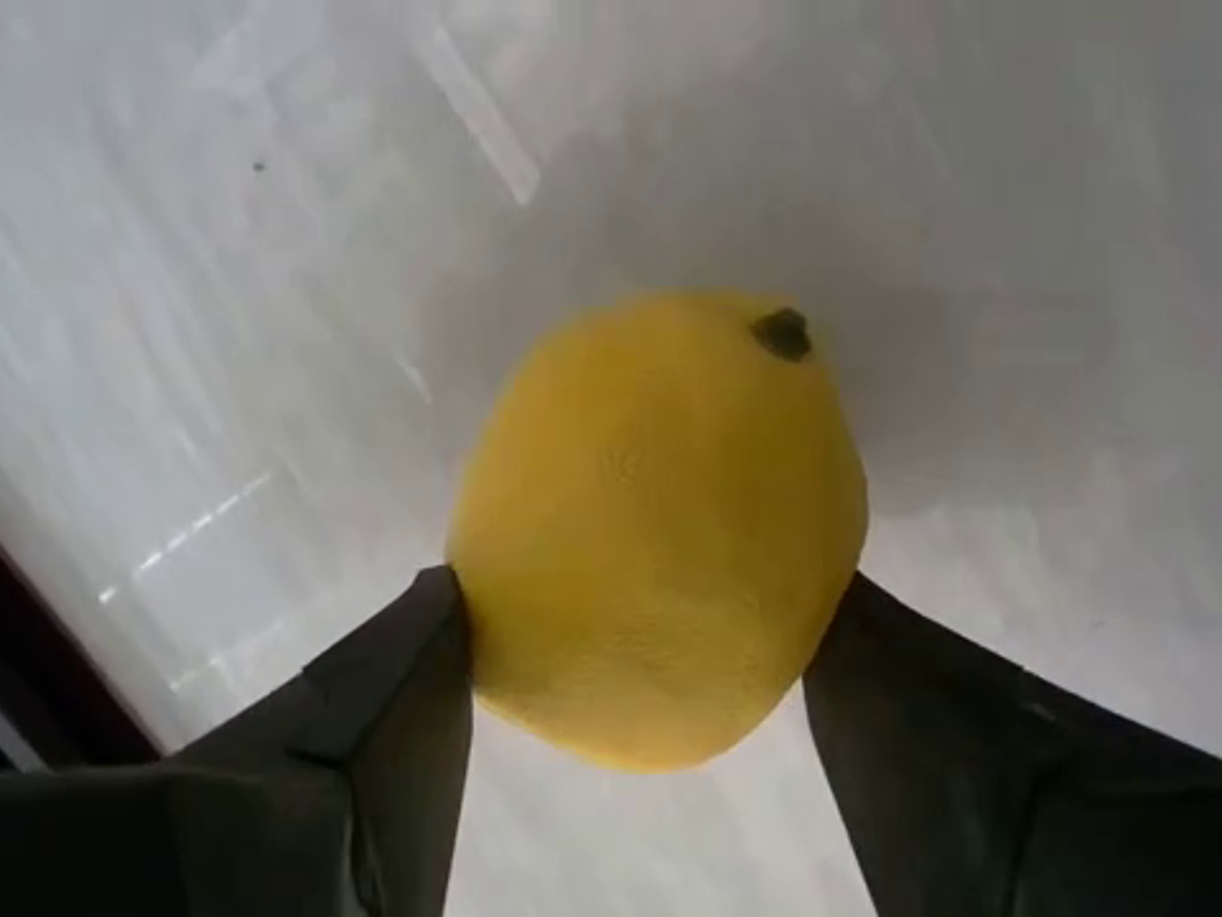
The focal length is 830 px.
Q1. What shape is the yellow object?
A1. It is roundish, narrowing a little toward the bottom.

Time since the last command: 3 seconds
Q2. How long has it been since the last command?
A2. 3 seconds

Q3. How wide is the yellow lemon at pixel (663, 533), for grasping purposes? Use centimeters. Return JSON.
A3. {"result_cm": 4.5}

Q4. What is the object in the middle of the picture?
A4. A yellow lemon

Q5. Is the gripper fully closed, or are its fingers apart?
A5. Fingers apart, partly open

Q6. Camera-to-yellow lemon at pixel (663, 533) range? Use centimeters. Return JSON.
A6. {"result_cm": 8.6}

